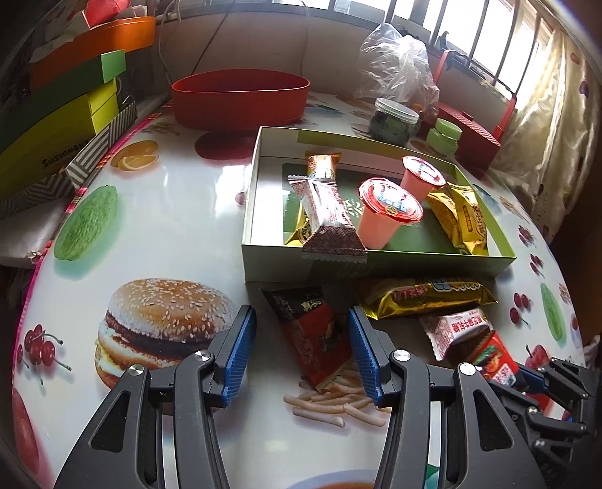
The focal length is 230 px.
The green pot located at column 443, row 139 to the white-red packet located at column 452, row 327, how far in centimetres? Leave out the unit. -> 34.1
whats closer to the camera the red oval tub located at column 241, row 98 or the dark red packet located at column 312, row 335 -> dark red packet
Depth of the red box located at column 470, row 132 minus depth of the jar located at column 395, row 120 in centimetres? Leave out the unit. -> 4.7
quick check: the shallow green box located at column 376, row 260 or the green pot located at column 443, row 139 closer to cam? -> shallow green box
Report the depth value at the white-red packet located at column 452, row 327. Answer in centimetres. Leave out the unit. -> 12.0
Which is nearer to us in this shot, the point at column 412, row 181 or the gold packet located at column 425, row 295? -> gold packet located at column 425, row 295
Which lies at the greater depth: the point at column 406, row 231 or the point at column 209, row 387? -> point at column 406, row 231
